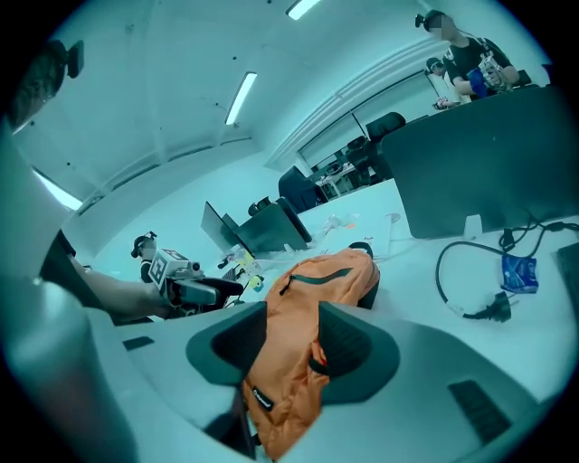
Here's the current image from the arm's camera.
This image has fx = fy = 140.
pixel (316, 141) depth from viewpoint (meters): 2.979
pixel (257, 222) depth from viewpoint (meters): 0.681
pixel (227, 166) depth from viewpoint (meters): 2.924
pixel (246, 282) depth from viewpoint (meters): 0.680
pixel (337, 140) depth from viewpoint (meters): 2.689
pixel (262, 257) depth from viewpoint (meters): 0.841
